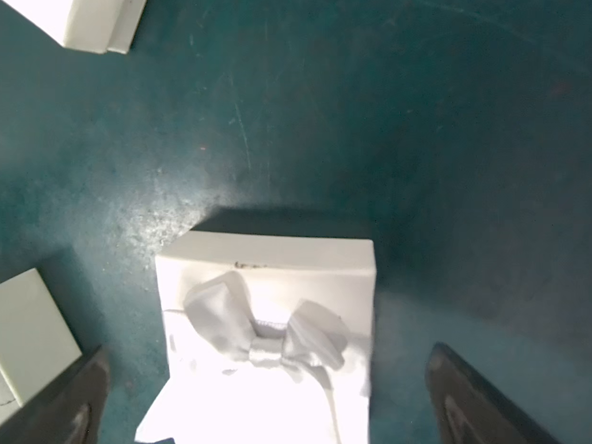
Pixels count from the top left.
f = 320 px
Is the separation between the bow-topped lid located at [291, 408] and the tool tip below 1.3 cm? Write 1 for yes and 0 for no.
0
